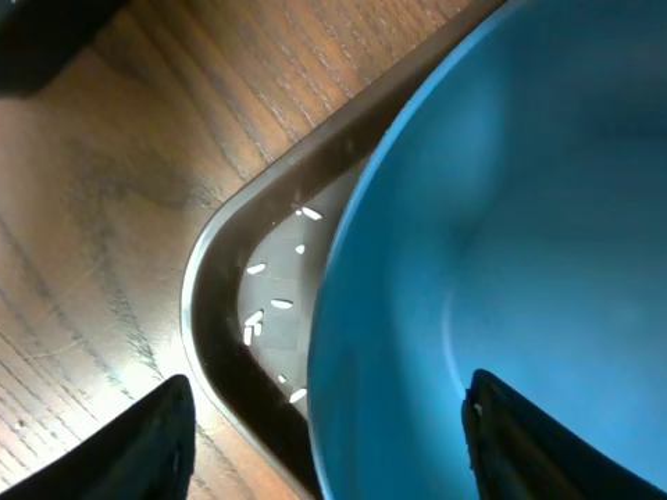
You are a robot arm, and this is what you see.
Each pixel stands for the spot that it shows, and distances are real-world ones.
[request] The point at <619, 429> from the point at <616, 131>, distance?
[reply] Approximately 99 mm
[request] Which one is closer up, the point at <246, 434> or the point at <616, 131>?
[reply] The point at <616, 131>
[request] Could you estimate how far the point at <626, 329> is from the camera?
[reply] Approximately 146 mm
